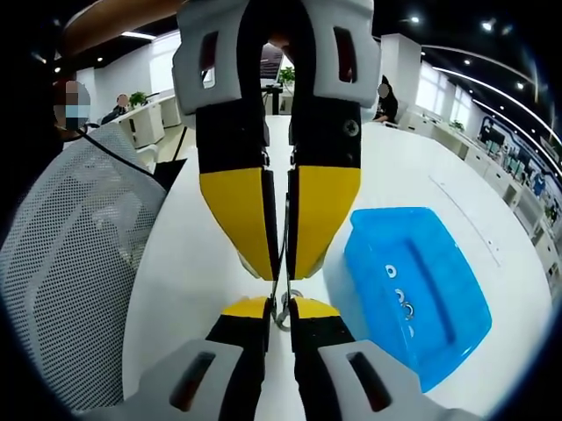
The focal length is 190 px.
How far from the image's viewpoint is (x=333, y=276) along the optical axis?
0.171 meters

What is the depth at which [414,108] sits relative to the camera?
306.2cm

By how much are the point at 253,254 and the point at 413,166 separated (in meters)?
0.500

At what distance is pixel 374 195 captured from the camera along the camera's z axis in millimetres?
277

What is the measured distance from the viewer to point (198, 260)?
0.176m

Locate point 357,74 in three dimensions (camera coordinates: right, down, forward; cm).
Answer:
(2.6, -4.8, 4.6)

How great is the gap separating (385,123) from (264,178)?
2392 mm

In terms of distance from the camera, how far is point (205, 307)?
0.461 feet

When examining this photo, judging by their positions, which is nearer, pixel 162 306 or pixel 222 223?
pixel 222 223

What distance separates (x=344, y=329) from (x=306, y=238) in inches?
1.85

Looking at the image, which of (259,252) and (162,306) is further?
(162,306)

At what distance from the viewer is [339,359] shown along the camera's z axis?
0.049 m

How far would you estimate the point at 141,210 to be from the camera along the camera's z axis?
204mm

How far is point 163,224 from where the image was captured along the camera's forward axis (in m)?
0.210

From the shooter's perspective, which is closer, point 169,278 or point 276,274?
point 276,274

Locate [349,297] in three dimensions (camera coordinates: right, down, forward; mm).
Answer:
(62, 78, 153)

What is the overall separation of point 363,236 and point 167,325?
0.190m
